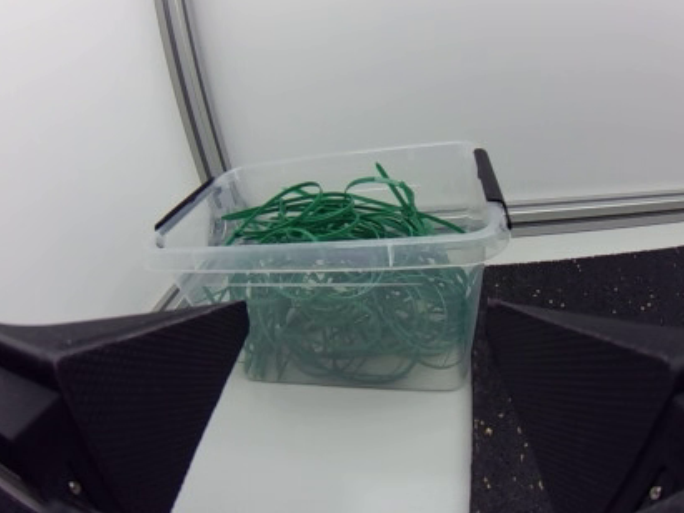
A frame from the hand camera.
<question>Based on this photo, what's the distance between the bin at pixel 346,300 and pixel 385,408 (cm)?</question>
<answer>12.4 cm</answer>
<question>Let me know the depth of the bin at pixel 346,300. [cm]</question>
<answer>26.5 cm</answer>
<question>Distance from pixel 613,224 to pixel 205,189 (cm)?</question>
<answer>54.6 cm</answer>
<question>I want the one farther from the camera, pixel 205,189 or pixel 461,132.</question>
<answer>pixel 461,132</answer>
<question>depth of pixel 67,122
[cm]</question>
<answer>31.6 cm</answer>
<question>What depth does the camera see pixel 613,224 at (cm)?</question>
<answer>44.9 cm</answer>
